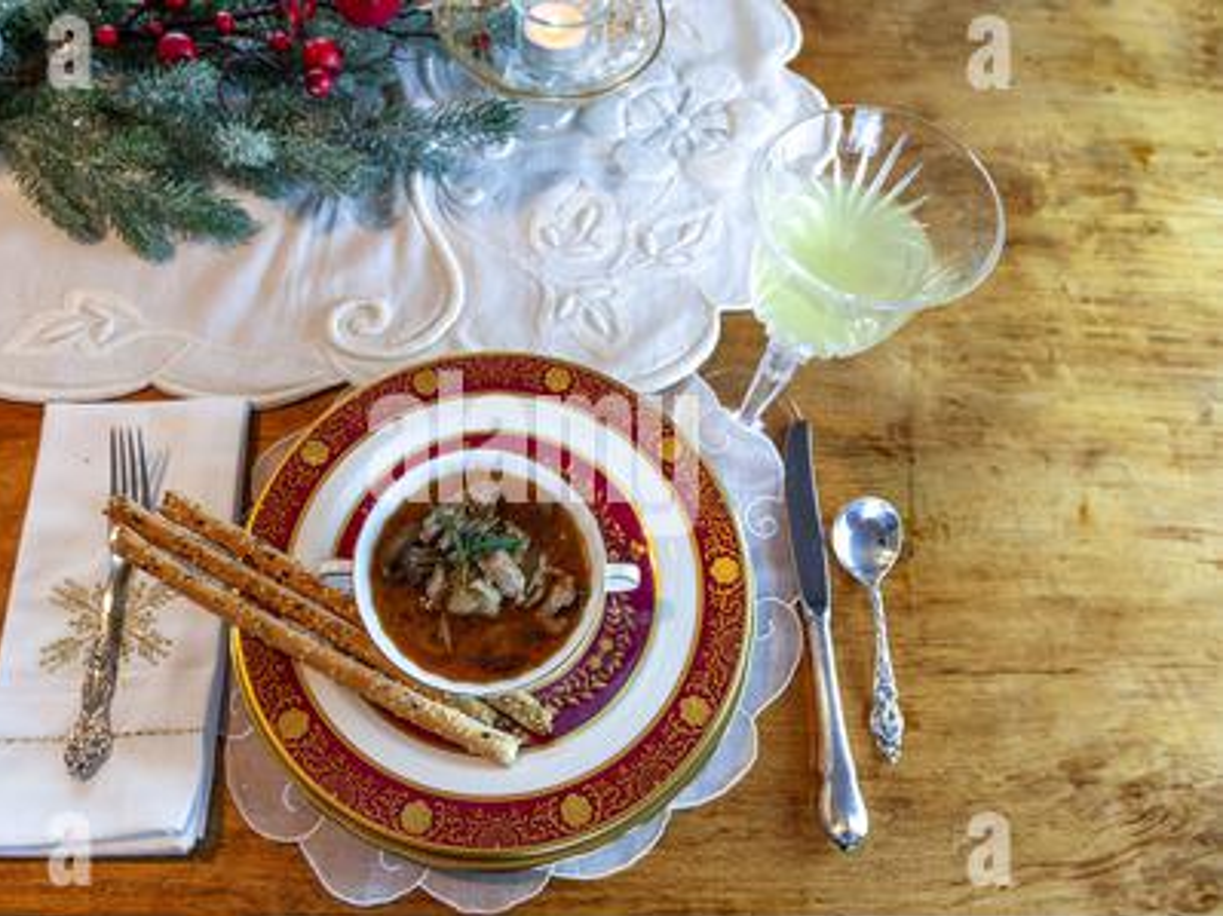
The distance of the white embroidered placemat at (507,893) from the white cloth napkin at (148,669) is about 9.0 in.
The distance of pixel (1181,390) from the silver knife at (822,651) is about 11.7 in.
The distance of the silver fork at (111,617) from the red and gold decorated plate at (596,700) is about 10.6 in.
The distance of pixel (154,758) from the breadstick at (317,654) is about 4.1 in.
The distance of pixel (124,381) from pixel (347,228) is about 7.0 in.
